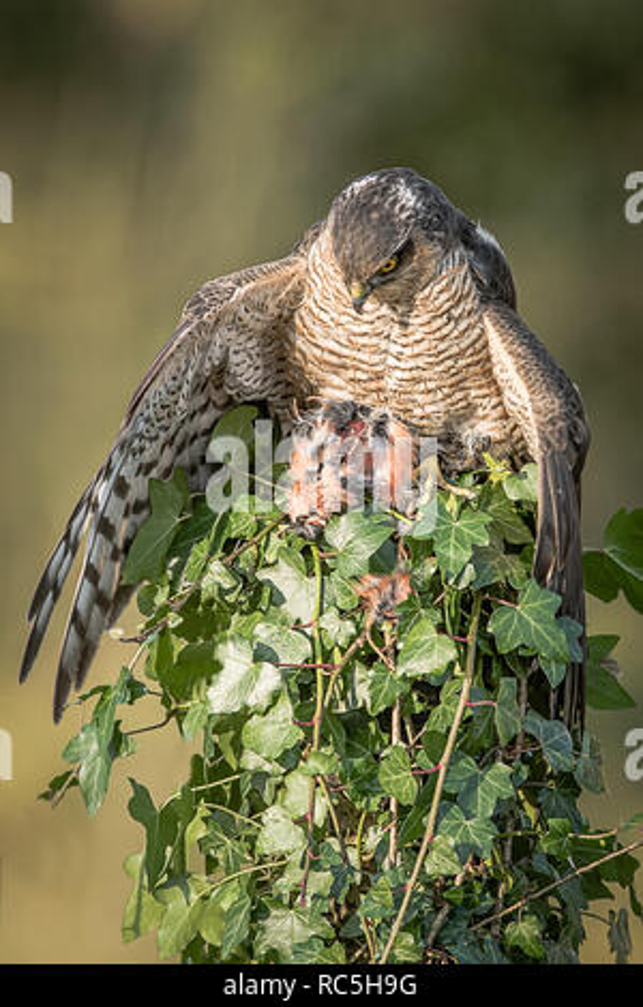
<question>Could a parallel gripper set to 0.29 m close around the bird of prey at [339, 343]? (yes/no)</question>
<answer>yes</answer>
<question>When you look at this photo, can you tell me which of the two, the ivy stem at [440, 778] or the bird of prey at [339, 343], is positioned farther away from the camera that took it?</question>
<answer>The bird of prey is the more distant one.</answer>
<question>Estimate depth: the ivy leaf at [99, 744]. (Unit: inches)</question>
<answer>The depth is 26 in.</answer>
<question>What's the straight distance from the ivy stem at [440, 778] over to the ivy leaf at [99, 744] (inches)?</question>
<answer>Roughly 5 in in a straight line.</answer>
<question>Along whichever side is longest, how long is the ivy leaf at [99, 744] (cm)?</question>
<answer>Estimated 5 cm.</answer>
